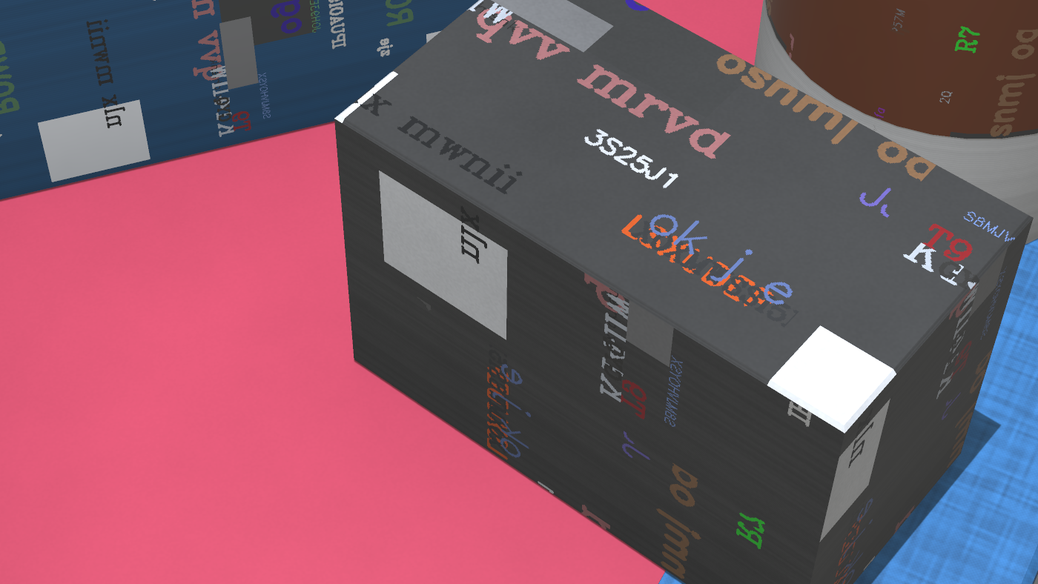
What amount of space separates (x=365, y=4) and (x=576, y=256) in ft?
0.424

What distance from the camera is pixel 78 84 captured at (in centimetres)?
47.0

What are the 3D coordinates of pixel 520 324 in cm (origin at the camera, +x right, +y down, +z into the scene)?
(0.0, 0.6, 40.3)

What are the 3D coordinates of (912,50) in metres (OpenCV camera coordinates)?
(0.084, -0.051, 0.436)

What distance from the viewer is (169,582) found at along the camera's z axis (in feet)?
1.389

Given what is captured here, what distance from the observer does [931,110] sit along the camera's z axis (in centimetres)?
44.7

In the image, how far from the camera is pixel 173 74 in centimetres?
47.8

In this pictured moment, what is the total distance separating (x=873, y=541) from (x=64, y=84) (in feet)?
0.683

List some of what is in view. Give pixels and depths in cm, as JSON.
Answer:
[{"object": "box", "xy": [670, 285], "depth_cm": 37.4}]

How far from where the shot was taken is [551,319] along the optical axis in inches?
15.51

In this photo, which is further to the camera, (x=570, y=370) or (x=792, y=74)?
(x=792, y=74)

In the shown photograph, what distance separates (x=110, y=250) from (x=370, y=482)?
9.1 cm

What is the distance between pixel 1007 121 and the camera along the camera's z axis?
17.63 inches

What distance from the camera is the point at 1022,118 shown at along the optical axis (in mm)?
448

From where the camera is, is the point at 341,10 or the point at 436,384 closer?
the point at 436,384

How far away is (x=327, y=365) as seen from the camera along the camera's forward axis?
46.0 cm

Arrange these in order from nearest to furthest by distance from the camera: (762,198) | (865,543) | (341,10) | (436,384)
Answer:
1. (762,198)
2. (865,543)
3. (436,384)
4. (341,10)

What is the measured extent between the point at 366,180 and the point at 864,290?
10.2 centimetres
